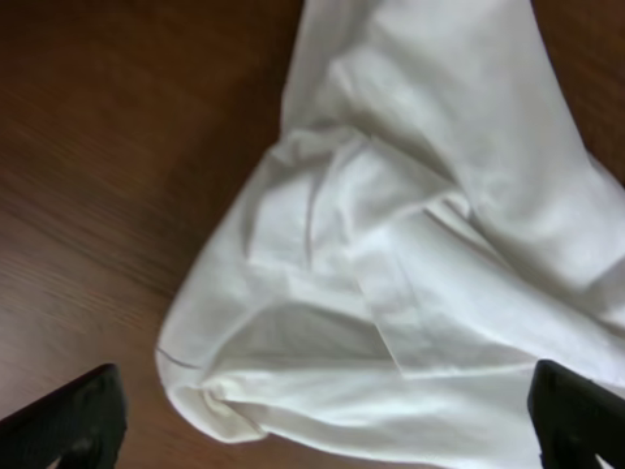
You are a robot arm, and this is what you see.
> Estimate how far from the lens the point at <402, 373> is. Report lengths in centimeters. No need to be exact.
20 cm
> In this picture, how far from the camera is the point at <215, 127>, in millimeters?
195 mm
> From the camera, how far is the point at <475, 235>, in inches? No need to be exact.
8 in
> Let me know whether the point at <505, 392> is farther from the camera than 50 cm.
no
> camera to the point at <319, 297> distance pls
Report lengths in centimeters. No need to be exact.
20 cm
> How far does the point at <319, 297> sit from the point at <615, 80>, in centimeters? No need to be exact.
17 cm
